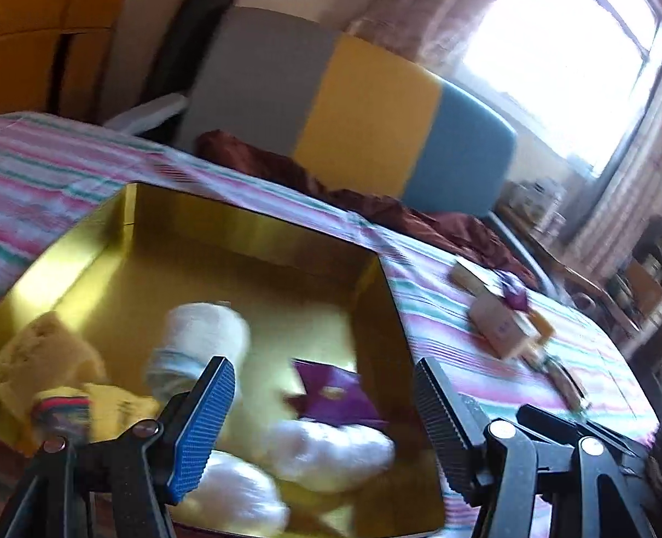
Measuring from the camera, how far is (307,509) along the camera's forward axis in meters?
0.166

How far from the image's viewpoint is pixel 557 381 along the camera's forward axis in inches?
15.94

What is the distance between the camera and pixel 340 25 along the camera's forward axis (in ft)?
3.316

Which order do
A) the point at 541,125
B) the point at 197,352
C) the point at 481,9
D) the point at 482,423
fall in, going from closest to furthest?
the point at 482,423 → the point at 197,352 → the point at 481,9 → the point at 541,125

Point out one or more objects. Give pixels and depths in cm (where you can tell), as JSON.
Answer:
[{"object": "yellow sponge", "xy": [38, 353]}, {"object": "purple packet", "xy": [335, 390], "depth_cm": 20.6}, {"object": "gold tin", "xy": [232, 239], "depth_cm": 33.6}, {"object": "pale rolled cloth", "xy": [199, 337], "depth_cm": 18.3}]

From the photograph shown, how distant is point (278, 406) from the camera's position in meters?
0.224

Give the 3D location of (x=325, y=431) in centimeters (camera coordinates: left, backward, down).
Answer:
(0.2, -16.9, 8.8)

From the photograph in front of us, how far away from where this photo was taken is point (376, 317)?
308mm

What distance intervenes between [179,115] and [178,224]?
0.779m

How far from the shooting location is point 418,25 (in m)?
0.909

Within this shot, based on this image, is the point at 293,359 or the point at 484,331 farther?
the point at 484,331

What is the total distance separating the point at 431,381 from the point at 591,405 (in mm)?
487

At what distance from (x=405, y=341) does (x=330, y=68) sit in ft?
3.069

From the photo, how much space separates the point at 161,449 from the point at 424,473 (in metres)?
0.162

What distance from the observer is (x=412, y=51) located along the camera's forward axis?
3.201 ft

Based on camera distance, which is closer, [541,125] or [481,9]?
[481,9]

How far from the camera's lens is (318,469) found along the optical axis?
0.153m

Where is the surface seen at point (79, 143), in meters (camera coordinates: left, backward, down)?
(0.403, -0.400, -0.204)
